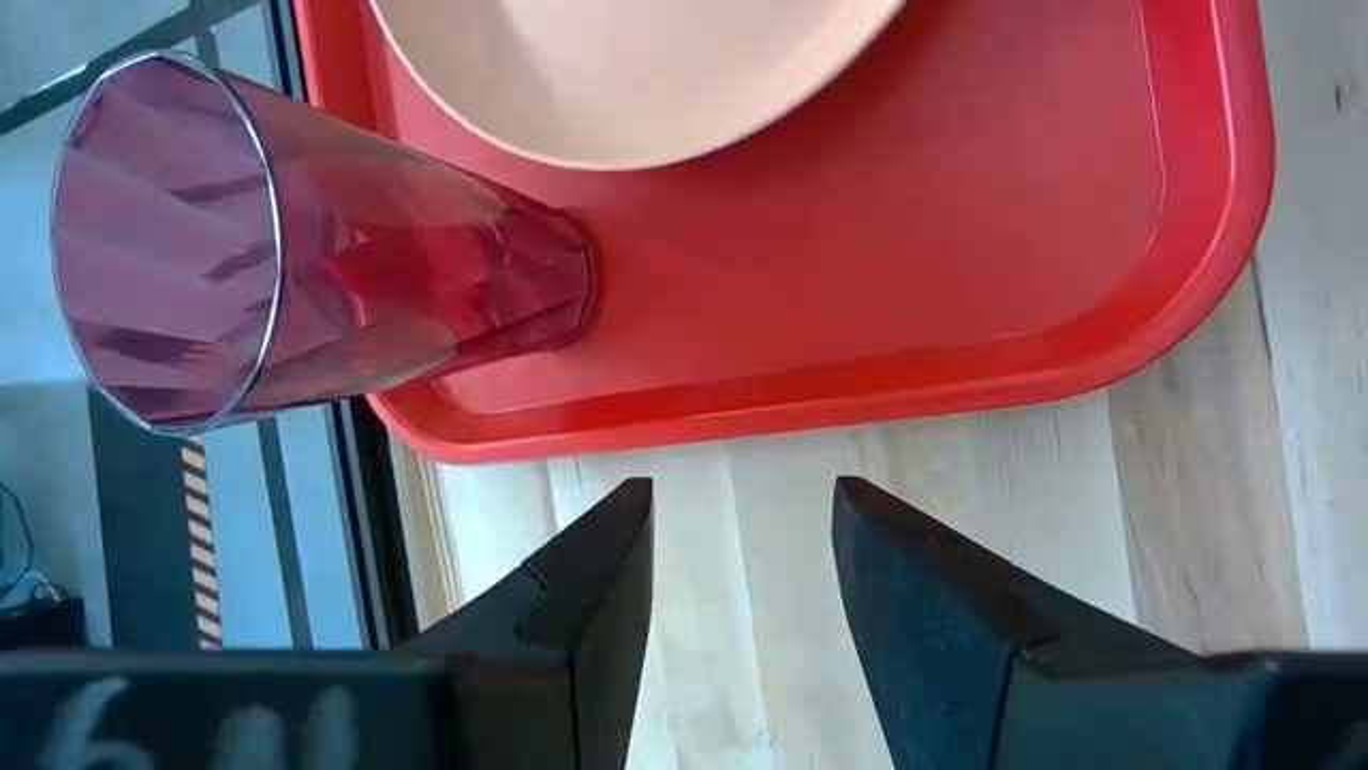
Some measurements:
Question: In this picture, how far from the camera is the cup @ (321, 244) (centimetres)? Say it as you would aloud.
Answer: Sixteen centimetres

Question: check: width of the cup @ (321, 244) < 6 centimetres?
Answer: No

